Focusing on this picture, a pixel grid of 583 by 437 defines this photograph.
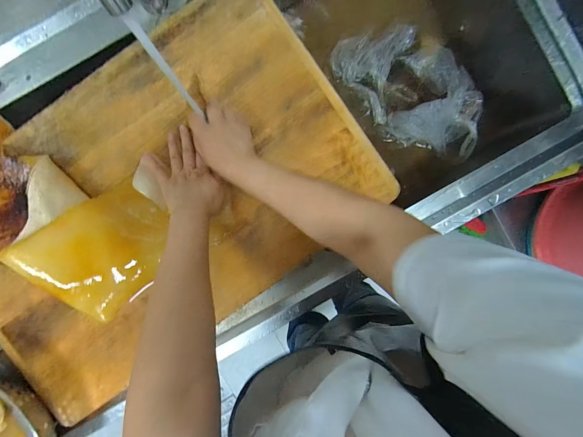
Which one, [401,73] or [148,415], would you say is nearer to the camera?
[148,415]

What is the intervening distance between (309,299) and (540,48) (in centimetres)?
59.5

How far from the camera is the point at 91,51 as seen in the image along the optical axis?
49.2 cm

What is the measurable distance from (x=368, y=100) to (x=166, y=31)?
423 mm

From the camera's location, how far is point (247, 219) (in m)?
0.472

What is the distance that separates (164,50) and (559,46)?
2.170ft

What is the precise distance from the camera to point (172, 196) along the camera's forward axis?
400mm

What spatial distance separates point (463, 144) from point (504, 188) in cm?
19.3

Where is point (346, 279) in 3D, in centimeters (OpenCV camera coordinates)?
(9.4, 10.5, 49.4)

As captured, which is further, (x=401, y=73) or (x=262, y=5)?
(x=401, y=73)

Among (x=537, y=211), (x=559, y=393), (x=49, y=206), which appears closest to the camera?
(x=559, y=393)

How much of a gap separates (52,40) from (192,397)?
613mm

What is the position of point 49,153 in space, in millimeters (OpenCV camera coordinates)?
(-401, -108, 474)

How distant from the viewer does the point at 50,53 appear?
49.4cm

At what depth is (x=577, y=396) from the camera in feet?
0.386

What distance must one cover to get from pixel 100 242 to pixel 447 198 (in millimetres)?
570

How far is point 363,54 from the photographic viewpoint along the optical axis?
2.083ft

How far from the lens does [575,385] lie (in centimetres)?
12.0

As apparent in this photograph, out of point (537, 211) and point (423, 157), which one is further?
point (537, 211)

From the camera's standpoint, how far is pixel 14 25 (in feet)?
1.496

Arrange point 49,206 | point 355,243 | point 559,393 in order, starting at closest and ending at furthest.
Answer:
point 559,393 < point 355,243 < point 49,206

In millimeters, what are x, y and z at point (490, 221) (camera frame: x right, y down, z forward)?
(812, 14, 1163)

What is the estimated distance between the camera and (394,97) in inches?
25.85
